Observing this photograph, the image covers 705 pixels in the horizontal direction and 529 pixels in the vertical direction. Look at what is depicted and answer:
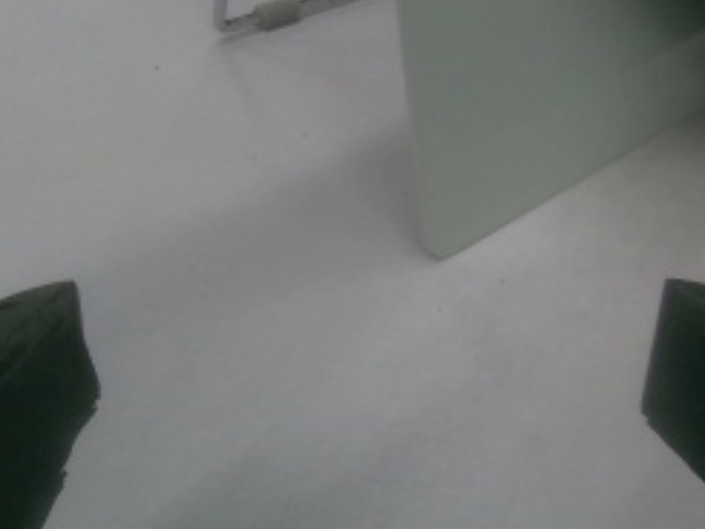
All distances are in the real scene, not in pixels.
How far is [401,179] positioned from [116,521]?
130 mm

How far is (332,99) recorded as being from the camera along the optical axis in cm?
23.3

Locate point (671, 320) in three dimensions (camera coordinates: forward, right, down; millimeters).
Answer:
(78, 38, 7)

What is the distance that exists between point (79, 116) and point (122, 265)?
7.9 cm

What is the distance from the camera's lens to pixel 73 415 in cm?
8.4

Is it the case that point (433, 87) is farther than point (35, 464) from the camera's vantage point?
Yes

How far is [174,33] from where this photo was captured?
259 mm

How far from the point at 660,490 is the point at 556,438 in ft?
0.07

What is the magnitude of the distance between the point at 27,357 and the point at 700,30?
0.784ft

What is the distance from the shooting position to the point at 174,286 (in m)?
0.16

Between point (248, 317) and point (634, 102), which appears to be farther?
point (634, 102)

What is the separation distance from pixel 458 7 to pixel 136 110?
0.12 m

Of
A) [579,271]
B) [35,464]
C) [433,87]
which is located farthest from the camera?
[579,271]

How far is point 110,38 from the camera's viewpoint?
25.2cm

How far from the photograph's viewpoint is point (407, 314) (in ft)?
0.54

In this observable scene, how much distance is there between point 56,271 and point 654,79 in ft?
0.66

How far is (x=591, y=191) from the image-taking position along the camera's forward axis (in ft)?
0.67

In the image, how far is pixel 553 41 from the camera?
17.7 centimetres

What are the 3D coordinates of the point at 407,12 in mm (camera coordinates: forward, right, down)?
(141, 12, -57)

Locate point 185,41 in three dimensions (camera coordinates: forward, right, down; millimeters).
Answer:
(255, -70, -93)

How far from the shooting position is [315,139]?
0.702 feet

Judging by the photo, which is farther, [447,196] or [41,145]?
[41,145]

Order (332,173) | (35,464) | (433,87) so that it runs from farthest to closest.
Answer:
(332,173) > (433,87) > (35,464)
